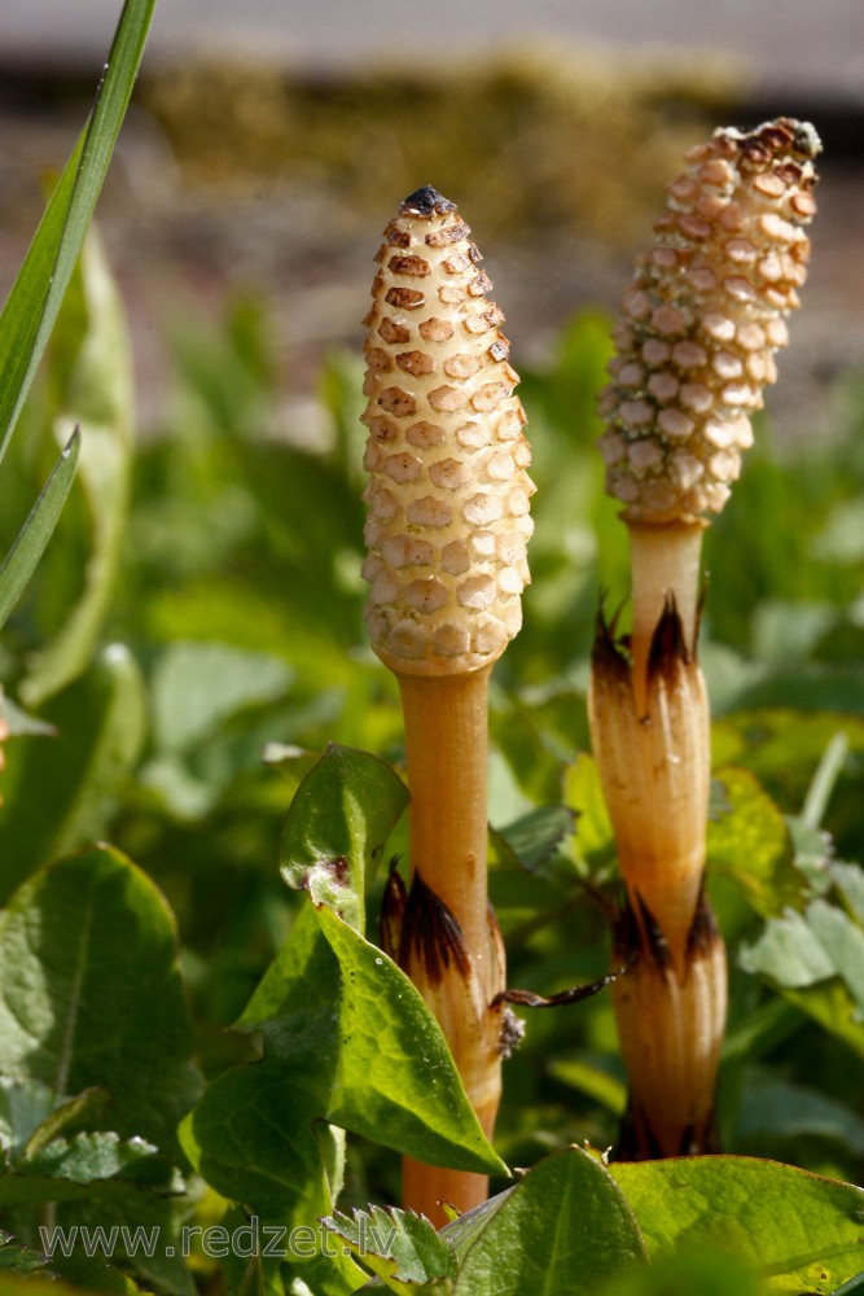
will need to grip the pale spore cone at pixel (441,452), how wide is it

1.0 centimeters

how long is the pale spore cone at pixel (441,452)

3.0 centimeters

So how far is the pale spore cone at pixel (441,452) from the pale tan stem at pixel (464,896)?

3.0 centimeters

